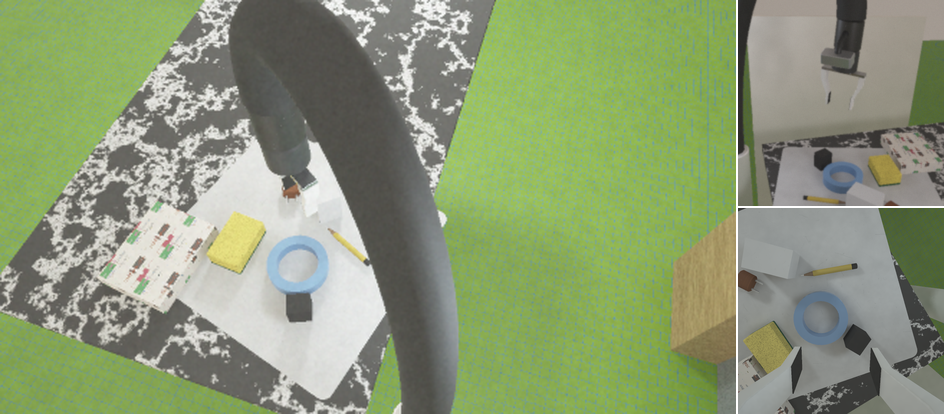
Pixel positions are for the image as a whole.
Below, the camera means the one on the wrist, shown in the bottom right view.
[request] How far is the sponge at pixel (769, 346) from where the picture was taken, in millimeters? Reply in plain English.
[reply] Measured from the camera, the sponge at pixel (769, 346) is 340 mm away.
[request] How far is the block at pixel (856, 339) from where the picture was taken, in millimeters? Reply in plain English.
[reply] Measured from the camera, the block at pixel (856, 339) is 341 mm away.
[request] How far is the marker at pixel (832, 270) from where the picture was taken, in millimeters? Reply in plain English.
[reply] Measured from the camera, the marker at pixel (832, 270) is 344 mm away.
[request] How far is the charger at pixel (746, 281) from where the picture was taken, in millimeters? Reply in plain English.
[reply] Measured from the camera, the charger at pixel (746, 281) is 319 mm away.
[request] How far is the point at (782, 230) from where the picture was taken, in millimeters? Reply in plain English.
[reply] Measured from the camera, the point at (782, 230) is 330 mm away.
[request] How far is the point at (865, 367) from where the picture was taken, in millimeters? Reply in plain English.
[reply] Measured from the camera, the point at (865, 367) is 409 mm away.
